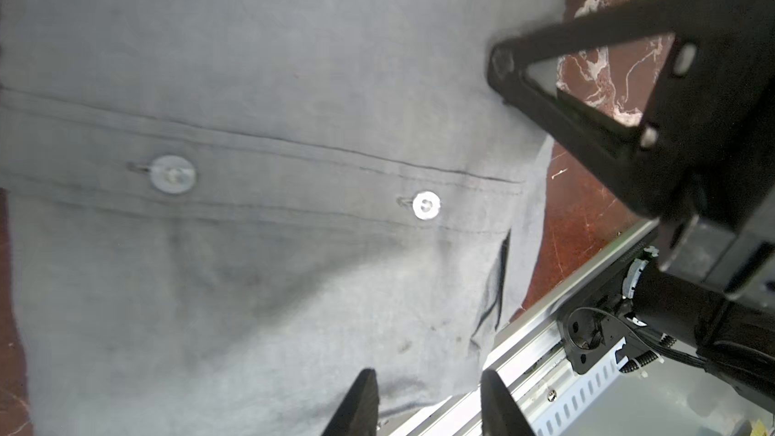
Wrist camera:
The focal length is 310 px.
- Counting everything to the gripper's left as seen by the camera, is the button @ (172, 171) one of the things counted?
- yes
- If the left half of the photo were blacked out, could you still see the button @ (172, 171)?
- no
